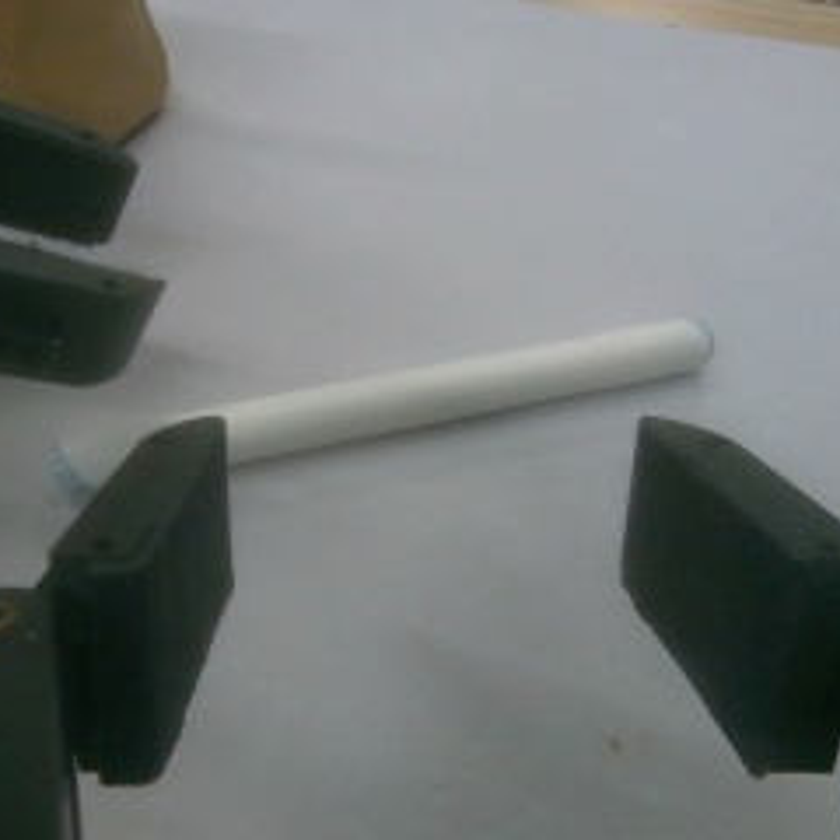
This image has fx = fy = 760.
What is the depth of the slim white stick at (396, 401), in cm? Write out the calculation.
True size ≈ 14.4 cm
Edge pixels: (56, 469), (712, 338)
Size in pixels = sqrt((712 - 56)^2 + (469 - 338)^2) = 669 px
Distance = focal length * true size / size in pixels = 760 * 14.4 / 669 = 16.4 cm
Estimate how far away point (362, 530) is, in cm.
15.5
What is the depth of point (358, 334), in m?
0.191
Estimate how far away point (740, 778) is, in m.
0.123
